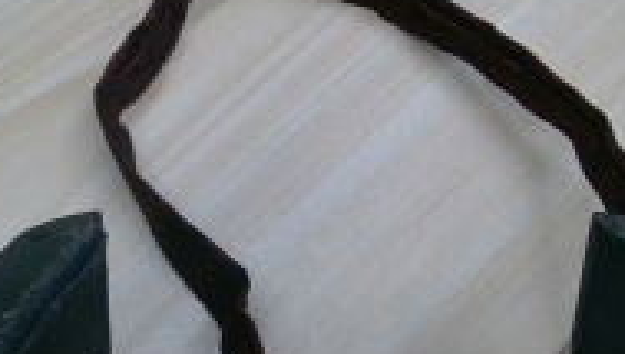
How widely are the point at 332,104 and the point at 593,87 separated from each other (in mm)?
68

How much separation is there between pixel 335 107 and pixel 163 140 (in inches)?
1.75

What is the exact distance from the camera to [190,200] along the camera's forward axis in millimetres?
171

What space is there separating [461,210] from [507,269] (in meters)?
0.018

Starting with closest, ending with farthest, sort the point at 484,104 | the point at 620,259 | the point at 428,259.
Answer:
the point at 620,259 → the point at 428,259 → the point at 484,104

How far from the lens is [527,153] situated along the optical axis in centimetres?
17.8

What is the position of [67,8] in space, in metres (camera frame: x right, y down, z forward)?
(-0.070, -0.048, 0.204)

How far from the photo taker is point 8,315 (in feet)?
0.230

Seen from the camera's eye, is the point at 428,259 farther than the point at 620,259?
Yes

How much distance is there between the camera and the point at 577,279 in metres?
0.161

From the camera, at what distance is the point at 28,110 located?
185 millimetres

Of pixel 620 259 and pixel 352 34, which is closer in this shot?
pixel 620 259

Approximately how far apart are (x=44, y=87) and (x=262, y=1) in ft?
0.212

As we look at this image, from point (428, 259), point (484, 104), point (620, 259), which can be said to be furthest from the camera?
point (484, 104)

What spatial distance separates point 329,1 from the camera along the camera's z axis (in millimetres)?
205

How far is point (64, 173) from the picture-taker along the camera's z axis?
17.4 centimetres

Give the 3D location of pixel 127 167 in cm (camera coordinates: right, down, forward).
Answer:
(-4.4, -0.2, 17.0)

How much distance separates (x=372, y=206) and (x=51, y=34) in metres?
0.103

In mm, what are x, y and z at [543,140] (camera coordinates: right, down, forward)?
(57, -9, 180)

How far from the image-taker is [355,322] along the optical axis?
0.155 m

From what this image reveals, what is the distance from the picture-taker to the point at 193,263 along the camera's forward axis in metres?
0.160

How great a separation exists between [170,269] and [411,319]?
0.180 feet

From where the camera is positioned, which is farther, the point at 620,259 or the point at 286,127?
the point at 286,127
